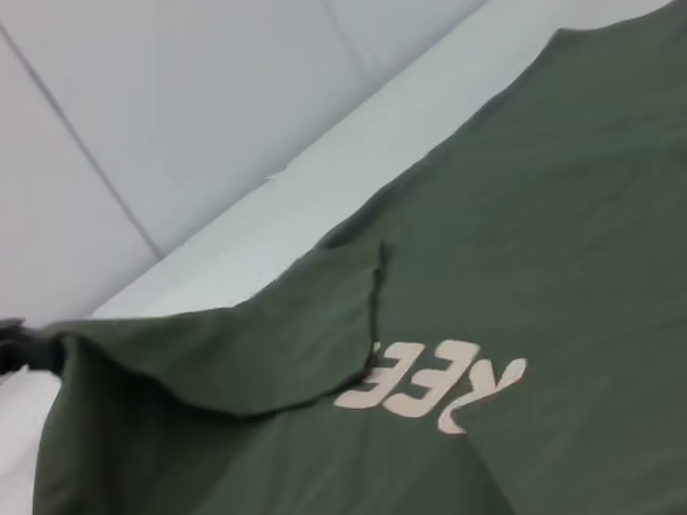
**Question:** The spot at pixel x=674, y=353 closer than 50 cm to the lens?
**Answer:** yes

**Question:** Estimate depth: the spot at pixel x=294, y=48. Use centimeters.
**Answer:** about 106.1 cm

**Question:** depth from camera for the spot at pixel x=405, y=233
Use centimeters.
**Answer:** about 65.6 cm

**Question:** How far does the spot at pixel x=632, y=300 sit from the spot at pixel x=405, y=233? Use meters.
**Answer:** about 0.260 m

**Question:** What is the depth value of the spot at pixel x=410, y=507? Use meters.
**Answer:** about 0.372 m

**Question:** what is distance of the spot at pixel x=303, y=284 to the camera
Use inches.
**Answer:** about 25.7 in

